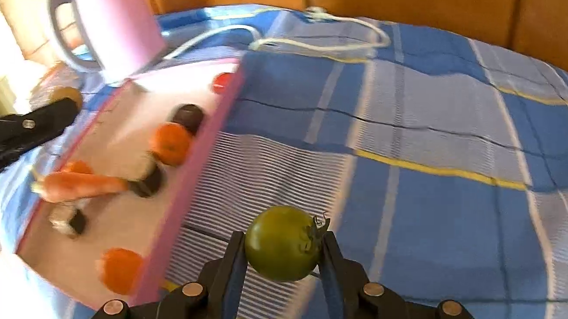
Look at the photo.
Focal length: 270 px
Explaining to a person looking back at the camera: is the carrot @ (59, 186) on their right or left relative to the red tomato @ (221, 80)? Right.
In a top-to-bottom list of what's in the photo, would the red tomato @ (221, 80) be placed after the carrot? No.
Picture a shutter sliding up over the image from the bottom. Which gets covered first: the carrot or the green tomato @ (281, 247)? The green tomato.
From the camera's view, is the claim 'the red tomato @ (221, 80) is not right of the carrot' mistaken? Yes.
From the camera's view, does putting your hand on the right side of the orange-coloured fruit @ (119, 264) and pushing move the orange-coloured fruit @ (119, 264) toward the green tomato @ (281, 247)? No.
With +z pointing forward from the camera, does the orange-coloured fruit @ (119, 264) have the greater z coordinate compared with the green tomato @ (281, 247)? Yes.
